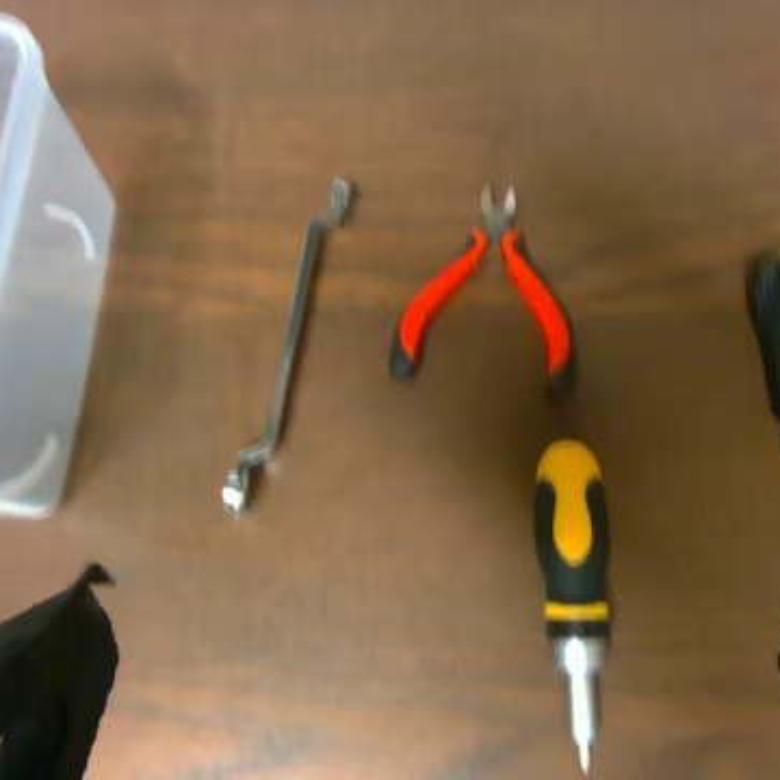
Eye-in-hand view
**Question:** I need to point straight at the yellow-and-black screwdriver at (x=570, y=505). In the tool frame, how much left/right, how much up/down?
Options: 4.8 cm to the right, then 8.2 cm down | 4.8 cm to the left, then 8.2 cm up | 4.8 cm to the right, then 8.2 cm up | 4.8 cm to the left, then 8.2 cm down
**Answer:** 4.8 cm to the right, then 8.2 cm down

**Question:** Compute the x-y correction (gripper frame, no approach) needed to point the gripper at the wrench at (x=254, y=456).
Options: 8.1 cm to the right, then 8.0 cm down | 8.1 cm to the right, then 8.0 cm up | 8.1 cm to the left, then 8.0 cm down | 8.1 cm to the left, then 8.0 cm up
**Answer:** 8.1 cm to the left, then 8.0 cm down

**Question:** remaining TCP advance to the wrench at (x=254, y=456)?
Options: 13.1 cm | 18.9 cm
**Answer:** 18.9 cm

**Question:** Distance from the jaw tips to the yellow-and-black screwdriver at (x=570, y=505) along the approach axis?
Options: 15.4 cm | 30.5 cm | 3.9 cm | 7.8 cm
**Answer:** 15.4 cm

